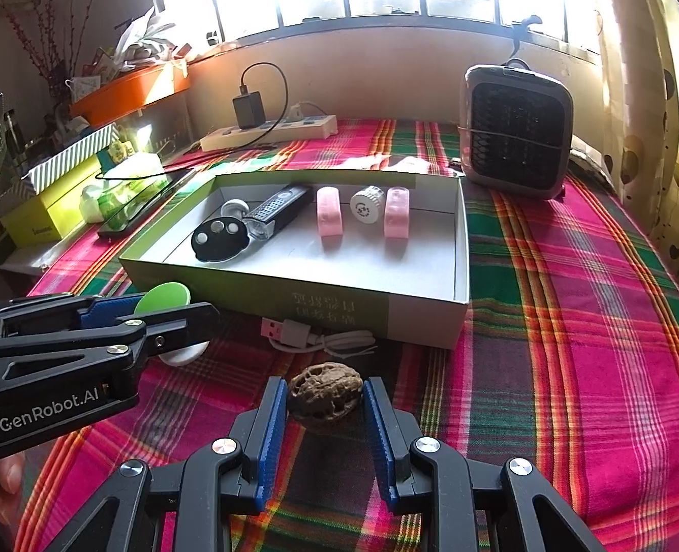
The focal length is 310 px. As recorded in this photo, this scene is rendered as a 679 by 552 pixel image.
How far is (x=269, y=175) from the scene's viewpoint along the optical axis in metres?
0.283

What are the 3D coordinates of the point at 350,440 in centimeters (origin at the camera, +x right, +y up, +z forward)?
(0.6, -7.3, 12.6)

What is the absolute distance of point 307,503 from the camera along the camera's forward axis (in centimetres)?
10.4

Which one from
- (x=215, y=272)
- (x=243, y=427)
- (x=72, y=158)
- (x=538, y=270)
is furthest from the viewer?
(x=72, y=158)

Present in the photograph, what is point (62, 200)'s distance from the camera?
1.156 feet

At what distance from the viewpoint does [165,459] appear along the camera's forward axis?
11.9cm

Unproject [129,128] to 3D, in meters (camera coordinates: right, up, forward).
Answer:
(-0.407, 0.309, 0.470)

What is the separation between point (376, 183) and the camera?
0.259 m

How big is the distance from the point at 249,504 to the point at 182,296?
0.107 meters

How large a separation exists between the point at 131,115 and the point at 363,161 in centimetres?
46.7

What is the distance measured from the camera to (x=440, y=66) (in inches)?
18.07

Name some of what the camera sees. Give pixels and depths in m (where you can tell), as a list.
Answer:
- pink-tipped white USB cable (314, 340)
- brown walnut (325, 399): 0.108 m

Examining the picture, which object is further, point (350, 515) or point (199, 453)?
point (350, 515)

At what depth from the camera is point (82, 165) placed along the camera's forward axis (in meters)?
0.377

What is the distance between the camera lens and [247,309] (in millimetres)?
182

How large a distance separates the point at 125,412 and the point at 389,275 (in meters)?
0.189

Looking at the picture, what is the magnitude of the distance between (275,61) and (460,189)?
525 mm

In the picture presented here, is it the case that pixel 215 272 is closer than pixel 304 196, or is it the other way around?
pixel 215 272
